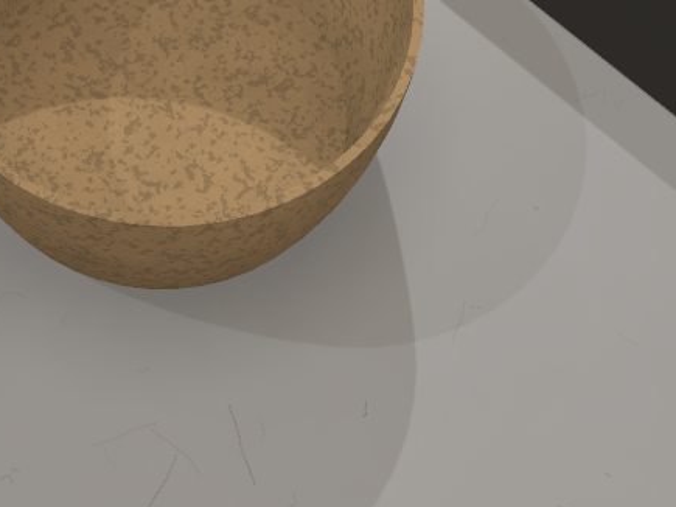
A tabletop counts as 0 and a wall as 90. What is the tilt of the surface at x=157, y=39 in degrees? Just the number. 0
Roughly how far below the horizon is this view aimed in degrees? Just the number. 63
